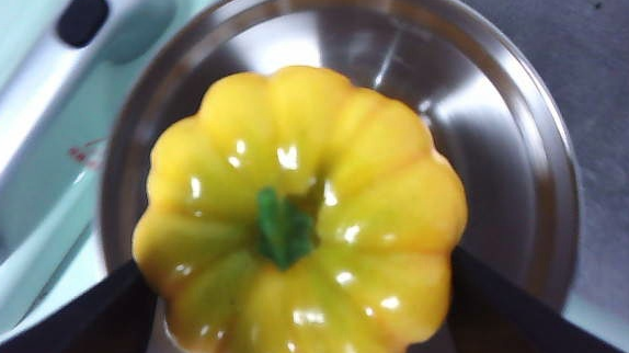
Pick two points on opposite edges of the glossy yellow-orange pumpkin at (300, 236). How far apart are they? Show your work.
True size ≈ 6.5 cm
Endpoints: (150, 205), (449, 267)
Apparent size = sqrt((449 - 150)^2 + (267 - 205)^2) = 305 px
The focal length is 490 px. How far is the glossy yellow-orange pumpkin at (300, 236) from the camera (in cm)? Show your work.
Distance from the camera = focal length * true size / apparent size = 490 * 6.5 / 305 = 10.4 cm
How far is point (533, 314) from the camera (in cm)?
8.7
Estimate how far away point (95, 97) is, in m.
0.221
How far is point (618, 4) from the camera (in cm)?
29.6
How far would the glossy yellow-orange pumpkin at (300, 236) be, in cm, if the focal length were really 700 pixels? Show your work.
Distance from the camera = focal length * true size / apparent size = 700 * 6.5 / 305 = 14.9 cm
